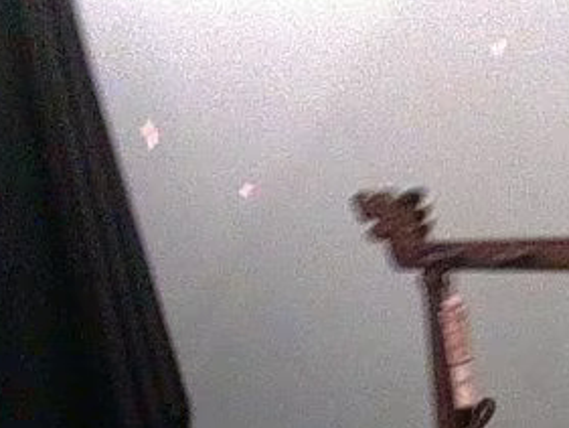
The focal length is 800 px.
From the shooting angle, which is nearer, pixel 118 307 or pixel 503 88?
pixel 503 88

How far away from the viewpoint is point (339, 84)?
674 millimetres

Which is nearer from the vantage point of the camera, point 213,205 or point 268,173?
point 268,173

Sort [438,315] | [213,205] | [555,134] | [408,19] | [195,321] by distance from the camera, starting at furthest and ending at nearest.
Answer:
[195,321]
[213,205]
[408,19]
[555,134]
[438,315]

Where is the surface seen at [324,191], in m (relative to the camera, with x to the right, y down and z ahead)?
(0.038, -0.019, 0.719)

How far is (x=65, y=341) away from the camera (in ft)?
3.398

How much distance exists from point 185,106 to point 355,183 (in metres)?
0.282

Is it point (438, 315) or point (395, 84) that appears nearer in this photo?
point (438, 315)

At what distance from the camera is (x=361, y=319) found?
71.4 cm

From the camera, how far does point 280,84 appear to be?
29.21 inches

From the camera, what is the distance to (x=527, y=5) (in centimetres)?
50.4

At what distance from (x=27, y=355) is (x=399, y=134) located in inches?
23.53

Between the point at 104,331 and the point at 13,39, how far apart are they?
0.365m

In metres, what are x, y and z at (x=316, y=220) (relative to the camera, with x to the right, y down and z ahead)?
(0.031, 0.006, 0.739)

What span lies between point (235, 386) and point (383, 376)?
0.915 feet

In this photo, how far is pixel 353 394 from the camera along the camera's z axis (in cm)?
74.5

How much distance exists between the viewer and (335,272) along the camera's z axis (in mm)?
732

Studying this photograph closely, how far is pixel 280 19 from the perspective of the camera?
72.6cm

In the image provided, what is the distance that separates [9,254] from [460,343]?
0.775 m

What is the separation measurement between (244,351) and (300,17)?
383mm

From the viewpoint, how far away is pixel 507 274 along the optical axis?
55.9cm

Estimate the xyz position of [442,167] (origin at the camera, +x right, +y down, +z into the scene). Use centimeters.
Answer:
(11.9, -3.5, 59.4)

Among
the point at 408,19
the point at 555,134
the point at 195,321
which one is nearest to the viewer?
the point at 555,134
